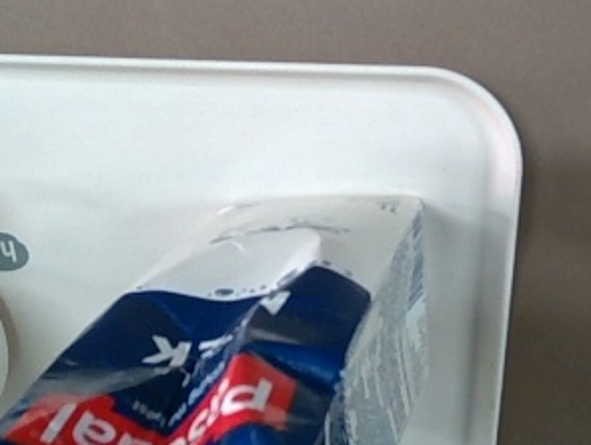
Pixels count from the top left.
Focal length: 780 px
Q: Judging by depth only, is the milk at column 221, row 419 nearer to the viewer than the surface at column 257, row 213?
A: Yes.
Q: Camera-to-surface at column 463, row 169 range?
A: 26.8 cm.
Q: Is the surface at column 363, row 101 more distant from the camera than 70 cm?
A: No.
Q: depth of the surface at column 509, row 157
A: 26.1 cm.
Q: From this vantage point, how far off is the surface at column 299, row 193?
A: 28.2 cm.
Q: If I'm looking through this camera, how far away is the surface at column 227, row 215?
A: 28.5 cm.
Q: What's the 3D distance the surface at column 227, row 215 to the milk at column 221, row 419?
A: 17.3 cm.
Q: Guess how far the surface at column 173, row 221 is from the lens.
A: 29.5 cm.
